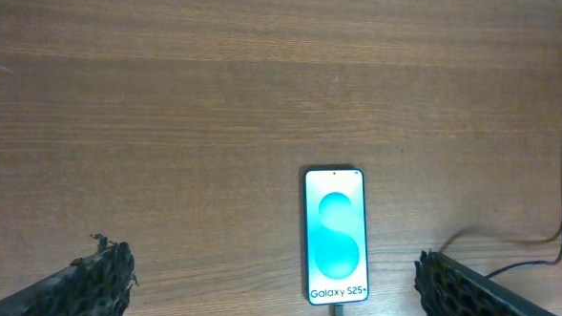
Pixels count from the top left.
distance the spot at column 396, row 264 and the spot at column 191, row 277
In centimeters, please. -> 25.1cm.
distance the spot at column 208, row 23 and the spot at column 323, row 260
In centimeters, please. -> 32.2cm.
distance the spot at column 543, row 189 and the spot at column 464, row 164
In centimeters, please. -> 13.5cm.
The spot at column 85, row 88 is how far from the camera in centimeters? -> 34.9cm.
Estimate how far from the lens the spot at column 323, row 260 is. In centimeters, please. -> 36.7cm.
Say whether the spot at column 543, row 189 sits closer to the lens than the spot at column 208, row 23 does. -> No.
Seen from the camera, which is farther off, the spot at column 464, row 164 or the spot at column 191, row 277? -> The spot at column 464, row 164.
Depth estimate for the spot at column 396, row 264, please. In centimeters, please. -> 39.2cm.
